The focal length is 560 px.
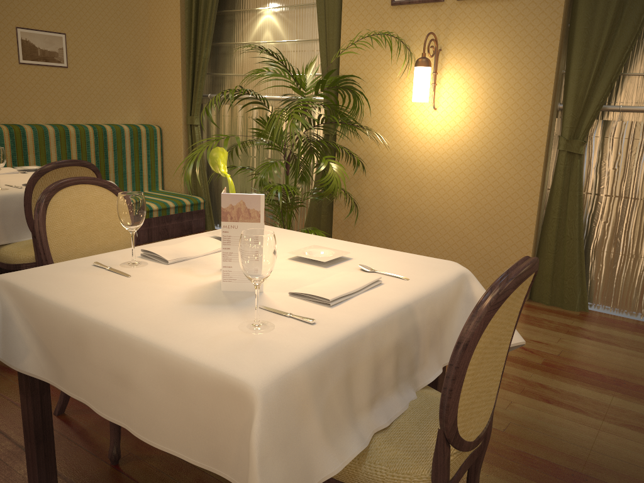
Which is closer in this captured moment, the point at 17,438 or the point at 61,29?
the point at 17,438

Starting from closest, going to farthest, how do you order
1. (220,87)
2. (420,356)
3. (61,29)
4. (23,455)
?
(420,356) → (23,455) → (61,29) → (220,87)

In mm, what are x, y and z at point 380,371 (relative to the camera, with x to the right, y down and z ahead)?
(150, 332, 1426)

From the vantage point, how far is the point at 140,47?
561 cm

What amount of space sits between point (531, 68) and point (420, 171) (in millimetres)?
1030

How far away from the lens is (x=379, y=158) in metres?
4.37

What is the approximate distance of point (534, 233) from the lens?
3795 millimetres

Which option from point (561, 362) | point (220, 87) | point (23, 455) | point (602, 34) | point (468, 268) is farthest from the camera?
point (220, 87)

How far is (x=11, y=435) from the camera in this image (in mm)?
2126

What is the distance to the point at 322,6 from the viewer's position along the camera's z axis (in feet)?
14.7

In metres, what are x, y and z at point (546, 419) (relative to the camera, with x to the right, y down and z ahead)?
(0.96, 0.76, 2.39)

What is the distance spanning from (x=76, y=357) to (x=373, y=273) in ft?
2.90

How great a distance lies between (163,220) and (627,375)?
393 cm

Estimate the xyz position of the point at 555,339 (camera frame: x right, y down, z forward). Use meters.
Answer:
(1.36, 0.57, 3.25)

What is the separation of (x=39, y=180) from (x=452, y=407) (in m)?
2.40

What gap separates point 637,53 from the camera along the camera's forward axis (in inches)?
136

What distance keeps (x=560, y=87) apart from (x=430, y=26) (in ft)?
3.25

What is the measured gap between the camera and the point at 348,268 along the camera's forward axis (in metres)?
1.82

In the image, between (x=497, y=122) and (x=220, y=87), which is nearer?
(x=497, y=122)

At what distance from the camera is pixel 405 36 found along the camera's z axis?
4082mm

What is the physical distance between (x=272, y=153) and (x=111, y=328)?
4085mm

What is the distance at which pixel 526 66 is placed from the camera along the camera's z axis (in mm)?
3635

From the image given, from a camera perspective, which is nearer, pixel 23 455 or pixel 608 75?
pixel 23 455
